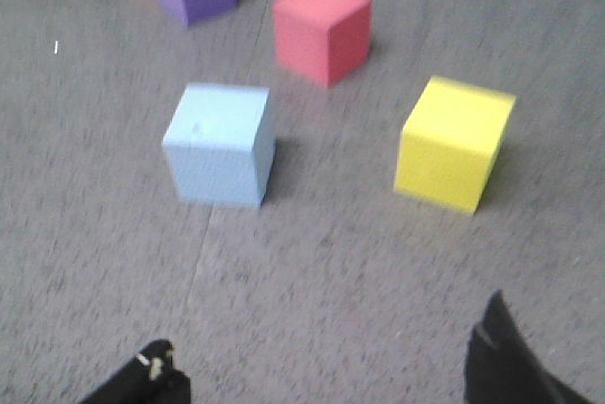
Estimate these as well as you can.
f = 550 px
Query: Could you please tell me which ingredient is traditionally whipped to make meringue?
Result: Egg whites, usually with sugar.
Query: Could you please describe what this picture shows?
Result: The picture shows several colourful blocks on a speckled grey surface, with the dark tips of a gripper visible at the bottom edge.
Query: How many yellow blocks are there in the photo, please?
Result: Just one.
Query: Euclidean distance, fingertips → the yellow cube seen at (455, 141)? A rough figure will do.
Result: 0.26 meters
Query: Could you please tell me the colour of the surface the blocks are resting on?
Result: The surface is grey with pale speckles.
